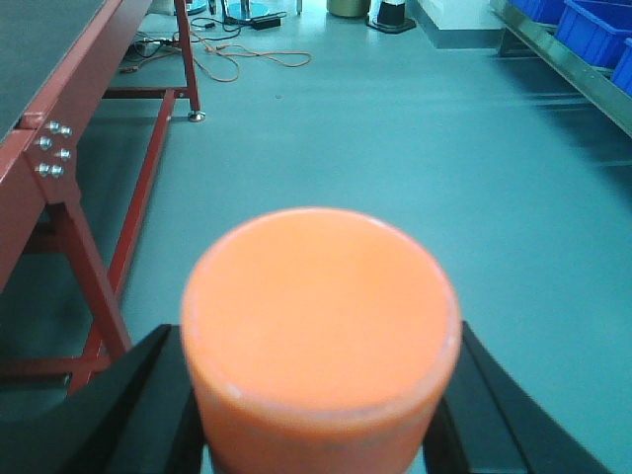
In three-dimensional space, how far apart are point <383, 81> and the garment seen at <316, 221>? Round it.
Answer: no garment visible
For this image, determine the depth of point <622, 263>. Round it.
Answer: 1.57 m
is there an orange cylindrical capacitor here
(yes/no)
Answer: yes
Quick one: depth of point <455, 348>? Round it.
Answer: 0.09 m
